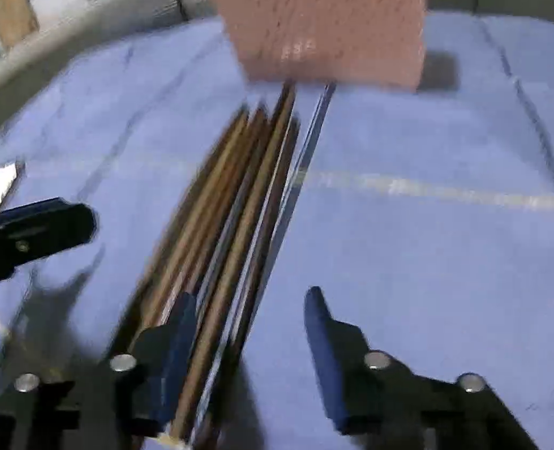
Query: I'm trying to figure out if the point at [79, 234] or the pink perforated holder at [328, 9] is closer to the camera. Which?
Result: The point at [79, 234] is the nearer one.
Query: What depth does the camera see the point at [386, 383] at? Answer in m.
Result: Roughly 0.073 m from the viewpoint.
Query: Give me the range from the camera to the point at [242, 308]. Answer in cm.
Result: About 15.1 cm from the camera.
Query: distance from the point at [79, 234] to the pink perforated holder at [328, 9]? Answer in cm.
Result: Looks like 20.7 cm.
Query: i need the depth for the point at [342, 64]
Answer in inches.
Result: Estimated at 8.9 in.
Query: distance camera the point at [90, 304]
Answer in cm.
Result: Looks like 16.6 cm.
